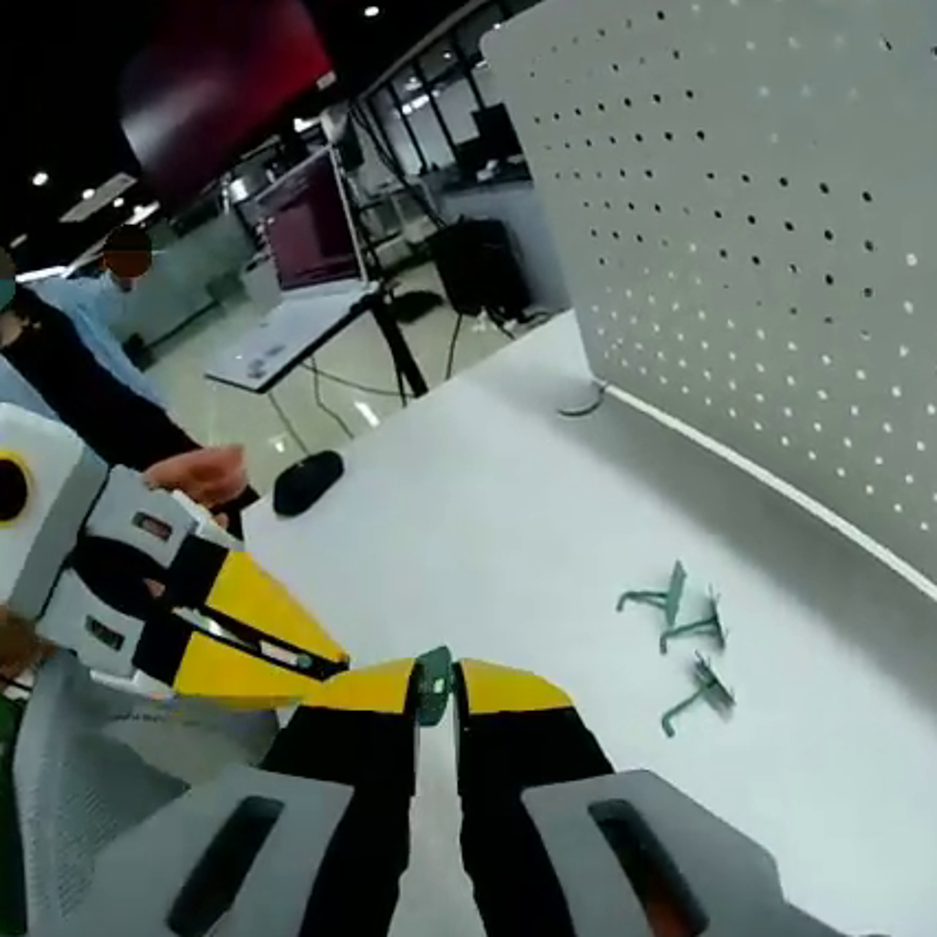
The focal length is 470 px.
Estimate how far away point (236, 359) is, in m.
0.770
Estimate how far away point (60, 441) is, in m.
0.137
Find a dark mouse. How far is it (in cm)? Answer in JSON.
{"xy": [304, 482], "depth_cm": 51.6}
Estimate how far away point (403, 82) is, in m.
4.293
